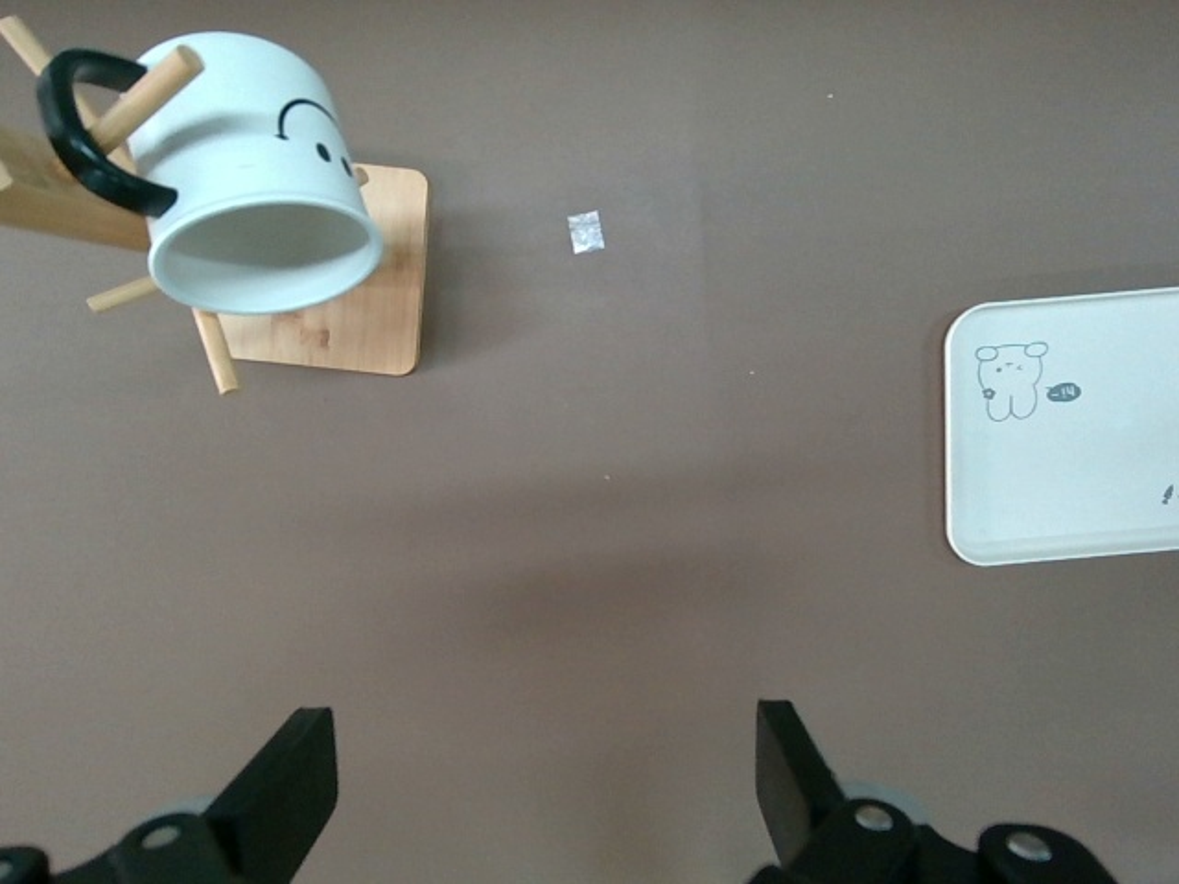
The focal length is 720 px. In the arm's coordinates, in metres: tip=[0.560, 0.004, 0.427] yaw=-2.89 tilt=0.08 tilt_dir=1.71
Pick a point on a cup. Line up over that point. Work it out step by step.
Cup: at (247, 192)
Going straight down, the gripper lands at: (587, 438)
Error right in the image ≈ -0.123 m
Error up in the image ≈ 0.145 m
Image right, in the arm's axes = (cos(yaw), sin(yaw)) = (cos(-2.89), sin(-2.89)) = (-0.969, -0.249)
Image up, in the arm's axes = (-sin(yaw), cos(yaw)) = (0.249, -0.969)
Move = error right * image right + error up * image up = -0.123 * (-0.969, -0.249) + 0.145 * (0.249, -0.969) = (0.155, -0.110) m
Target = tip + move = (0.560, 0.004) + (0.155, -0.110) = (0.715, -0.106) m
Length of the move = sqrt(0.155^2 + (-0.110)^2) = 0.190 m
Lined up already (within 0.02 m)? 0.190 >= 0.02, so no
